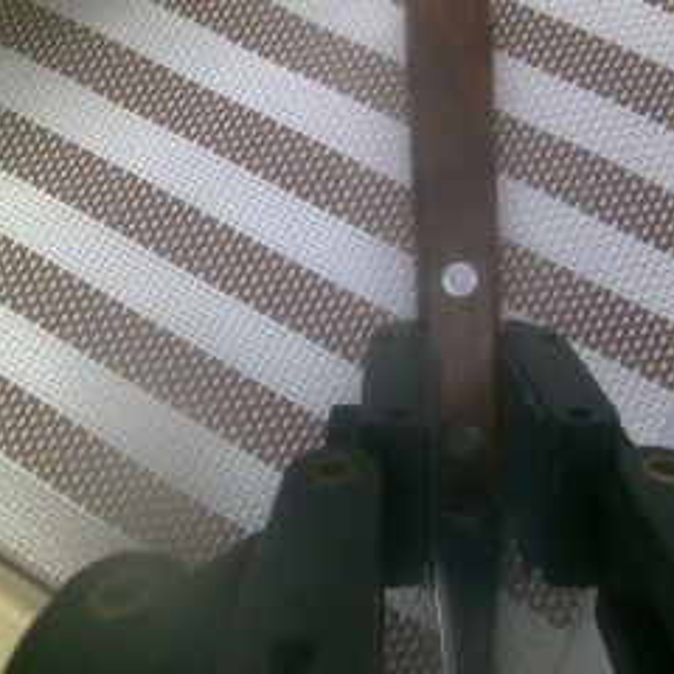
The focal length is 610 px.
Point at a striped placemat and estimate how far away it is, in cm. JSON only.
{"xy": [110, 189], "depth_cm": 11.6}
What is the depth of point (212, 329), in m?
0.110
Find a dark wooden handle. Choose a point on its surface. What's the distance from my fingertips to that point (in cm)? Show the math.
Where the fingertips would meet: pixel (454, 372), depth ≈ 11.2 cm
Dark wooden handle: pixel (450, 54), depth ≈ 9.3 cm
Ahead = object depth − fingertip depth = 9.3 − 11.2 = -1.9 cm
Right of the fingertips ≈ -0.2 cm
Down from the fingertips ≈ -4.9 cm
Straight-line distance = √(ahead² + right² + down²) = √((-1.9)² + (-0.2)² + (-4.9)²) = 5.3 cm
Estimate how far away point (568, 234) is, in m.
0.110
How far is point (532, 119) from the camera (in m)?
0.114
